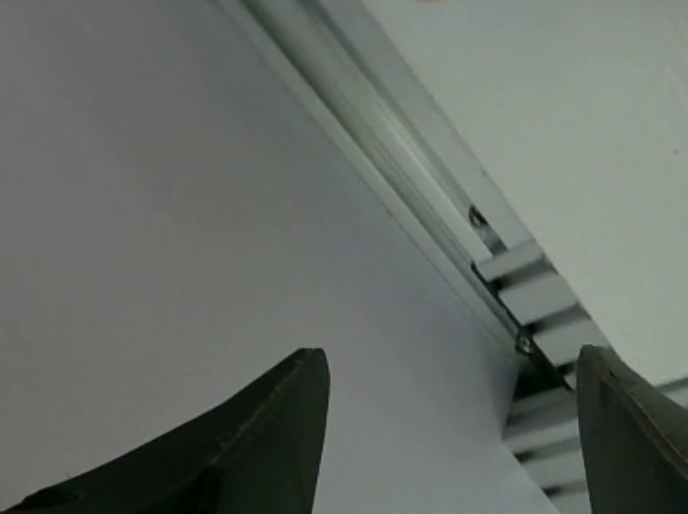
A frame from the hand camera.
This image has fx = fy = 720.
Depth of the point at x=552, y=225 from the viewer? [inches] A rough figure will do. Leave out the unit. 11
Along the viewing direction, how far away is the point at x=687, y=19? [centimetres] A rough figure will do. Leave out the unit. 21
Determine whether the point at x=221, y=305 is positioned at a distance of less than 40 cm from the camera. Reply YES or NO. YES
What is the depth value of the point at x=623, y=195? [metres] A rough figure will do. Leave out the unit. 0.26
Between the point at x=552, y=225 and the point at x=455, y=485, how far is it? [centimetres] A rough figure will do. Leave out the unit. 13
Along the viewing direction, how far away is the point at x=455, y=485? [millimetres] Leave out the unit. 321
